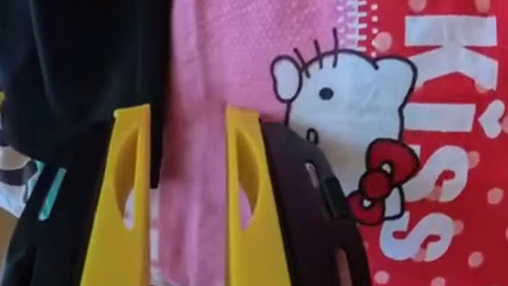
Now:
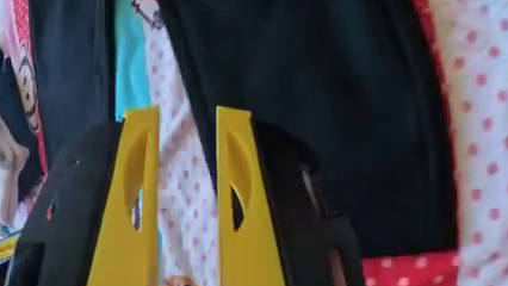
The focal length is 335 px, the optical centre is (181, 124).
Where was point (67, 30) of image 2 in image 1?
out of view
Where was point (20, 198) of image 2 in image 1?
out of view
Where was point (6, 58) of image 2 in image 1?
out of view
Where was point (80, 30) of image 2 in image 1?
out of view
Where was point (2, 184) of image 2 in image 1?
out of view
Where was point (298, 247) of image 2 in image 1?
on the gripper
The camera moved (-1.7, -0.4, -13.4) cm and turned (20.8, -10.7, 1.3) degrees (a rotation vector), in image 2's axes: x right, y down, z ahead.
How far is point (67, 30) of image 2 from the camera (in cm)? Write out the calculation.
Same point in image 1: out of view, so can't triangulate
Depth by eye ≈ 44.1 cm
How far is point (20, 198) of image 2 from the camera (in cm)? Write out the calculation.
Same point in image 1: out of view, so can't triangulate
Depth by eye ≈ 62.0 cm
